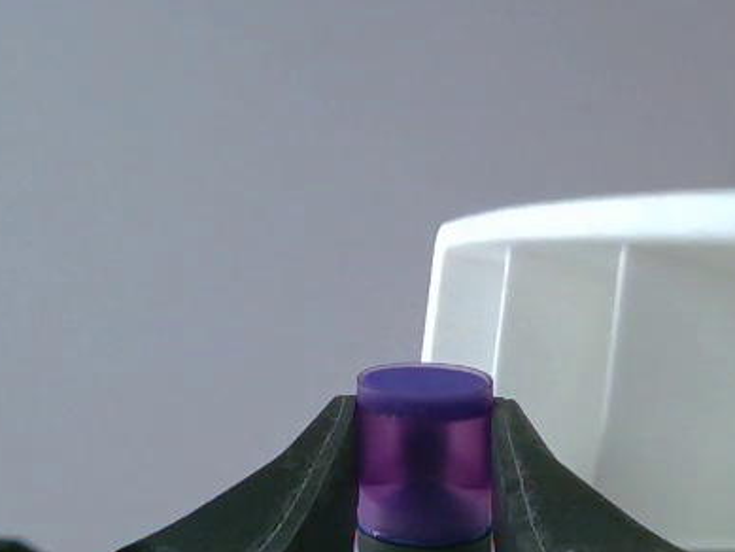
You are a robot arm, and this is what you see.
What's the depth of pixel <375, 501> in this frame (inches)? Leave out the unit. -> 5.1
which one closer to camera, the purple cap at pixel <422, 483> or pixel <647, 534>? -> pixel <647, 534>
What's farther from the viewpoint: pixel <119, 343> or pixel <307, 547>? -> pixel <119, 343>
Need the closer of pixel <252, 422> and pixel <605, 231> to the camera. -> pixel <605, 231>
Find the distance between pixel <327, 263> and the camera. (Unit: inches) Leave out the unit. -> 14.6
